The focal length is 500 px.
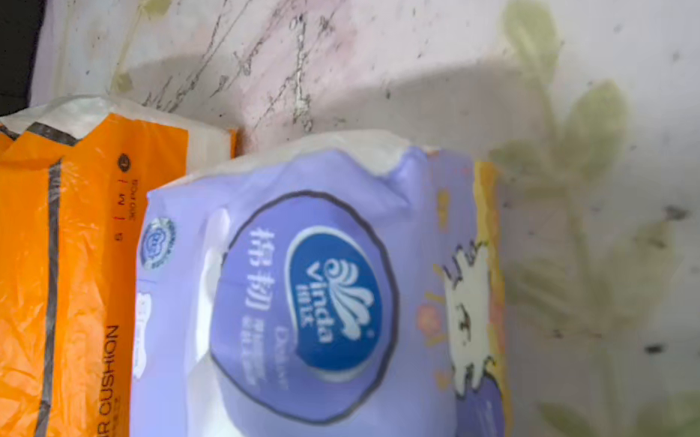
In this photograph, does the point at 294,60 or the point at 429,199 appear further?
the point at 294,60

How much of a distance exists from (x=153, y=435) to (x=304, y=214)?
0.07 meters

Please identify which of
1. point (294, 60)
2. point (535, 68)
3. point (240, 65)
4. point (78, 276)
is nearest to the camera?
point (535, 68)

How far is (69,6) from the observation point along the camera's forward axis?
34.5 cm

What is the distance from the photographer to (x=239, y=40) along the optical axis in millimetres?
219

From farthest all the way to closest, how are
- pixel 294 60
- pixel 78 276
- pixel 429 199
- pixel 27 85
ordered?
1. pixel 27 85
2. pixel 294 60
3. pixel 78 276
4. pixel 429 199

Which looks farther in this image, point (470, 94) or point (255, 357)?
point (470, 94)

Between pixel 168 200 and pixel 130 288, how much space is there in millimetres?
53

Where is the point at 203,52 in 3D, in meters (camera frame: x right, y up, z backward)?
(-0.071, 0.075, -0.236)

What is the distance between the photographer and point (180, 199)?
13.6cm

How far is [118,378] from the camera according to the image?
176mm

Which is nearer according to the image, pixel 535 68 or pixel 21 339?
pixel 535 68

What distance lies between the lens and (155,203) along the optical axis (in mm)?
146

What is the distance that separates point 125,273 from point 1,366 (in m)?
0.06

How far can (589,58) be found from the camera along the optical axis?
5.08 inches

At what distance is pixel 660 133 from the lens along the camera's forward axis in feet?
0.39

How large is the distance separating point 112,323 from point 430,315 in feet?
0.41

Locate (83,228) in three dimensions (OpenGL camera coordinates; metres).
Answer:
(-0.092, -0.003, -0.168)

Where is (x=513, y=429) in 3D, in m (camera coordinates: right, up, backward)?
(0.043, -0.051, -0.139)

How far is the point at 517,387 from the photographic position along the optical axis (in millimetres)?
138

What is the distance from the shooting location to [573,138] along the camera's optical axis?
131 mm

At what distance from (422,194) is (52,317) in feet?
0.47
